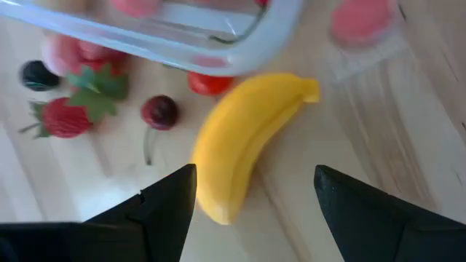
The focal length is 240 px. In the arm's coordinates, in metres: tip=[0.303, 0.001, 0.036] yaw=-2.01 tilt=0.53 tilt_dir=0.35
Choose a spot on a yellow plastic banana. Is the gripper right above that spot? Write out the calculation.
Yellow plastic banana: at (244, 138)
Where the gripper would land: (274, 165)
Offset right in the image ≈ -0.008 m
Offset up in the image ≈ 0.016 m
Image right, in the arm's axes = (cos(yaw), sin(yaw)) = (cos(-2.01), sin(-2.01)) = (-0.425, -0.905)
Image up, in the arm's axes = (-sin(yaw), cos(yaw)) = (0.905, -0.425)
Move = offset right × image right + offset up × image up = -0.008 × (-0.425, -0.905) + 0.016 × (0.905, -0.425) = (0.018, 0.000) m
New position = tip + move = (0.303, 0.001) + (0.018, 0.000) = (0.321, 0.001) m
Length of the move = √(0.018² + 0.000²) = 0.018 m
Lined up (within 0.02 m)? 0.018 < 0.02, so yes
